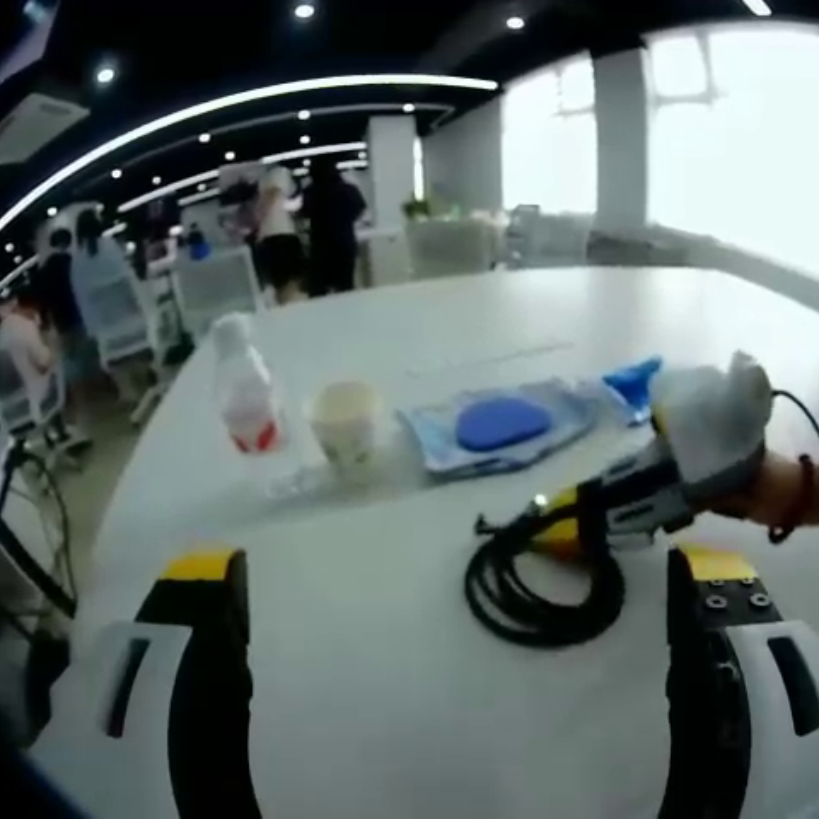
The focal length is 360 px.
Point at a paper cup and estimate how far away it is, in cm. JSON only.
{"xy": [343, 417], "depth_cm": 29.3}
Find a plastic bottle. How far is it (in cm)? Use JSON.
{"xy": [244, 384], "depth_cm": 25.2}
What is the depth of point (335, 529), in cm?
28.2
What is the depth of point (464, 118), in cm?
421.5
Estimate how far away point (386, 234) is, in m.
2.69
